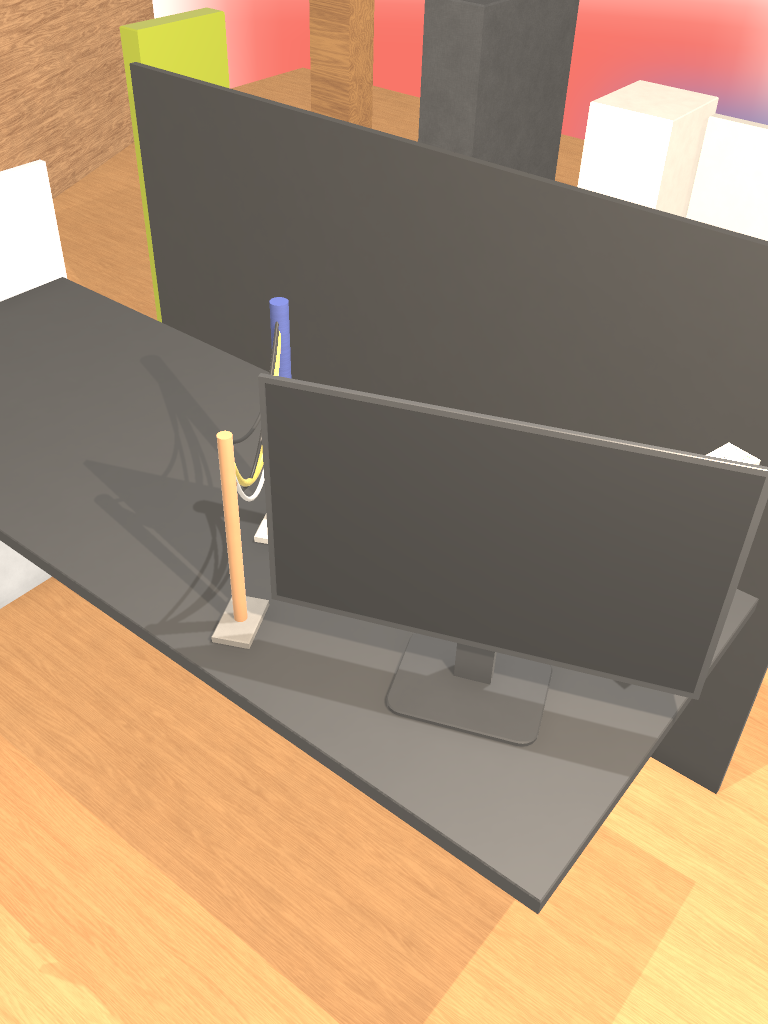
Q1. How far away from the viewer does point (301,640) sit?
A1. 1.51 m.

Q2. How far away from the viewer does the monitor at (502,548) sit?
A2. 1.26 m.

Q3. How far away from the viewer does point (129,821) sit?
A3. 2.23 m.

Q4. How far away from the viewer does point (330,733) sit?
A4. 1.37 m.

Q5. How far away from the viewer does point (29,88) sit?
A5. 4.71 m.

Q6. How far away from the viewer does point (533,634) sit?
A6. 1.33 m.

